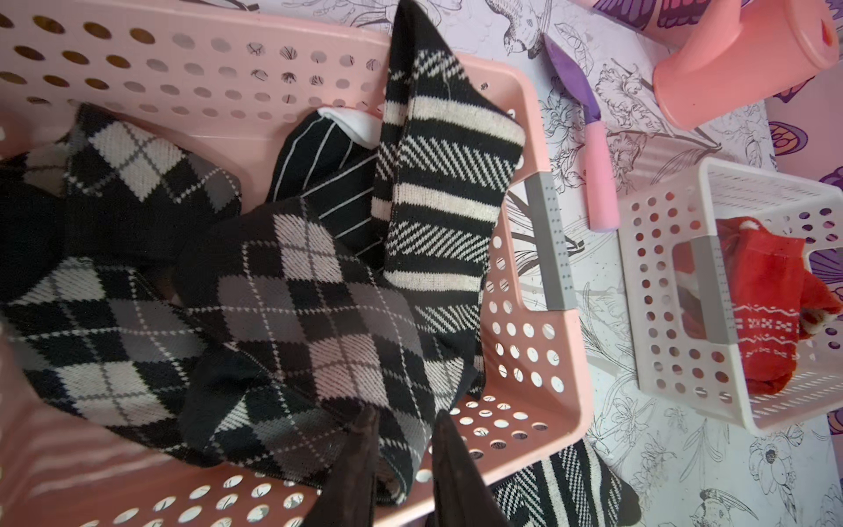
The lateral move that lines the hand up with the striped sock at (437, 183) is 0.7 inches right.
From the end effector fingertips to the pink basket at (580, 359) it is 4.9 inches.
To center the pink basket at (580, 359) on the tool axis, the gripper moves 3.9 inches right and 1.5 inches down.
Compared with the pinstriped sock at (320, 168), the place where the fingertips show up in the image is lower.
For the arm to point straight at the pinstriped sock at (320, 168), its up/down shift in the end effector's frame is 1.9 inches up.
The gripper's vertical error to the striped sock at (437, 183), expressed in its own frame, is 1.8 inches up.
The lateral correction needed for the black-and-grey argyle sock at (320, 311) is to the left.
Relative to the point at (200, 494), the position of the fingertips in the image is higher.
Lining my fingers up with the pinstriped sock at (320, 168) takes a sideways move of 2.3 inches left.
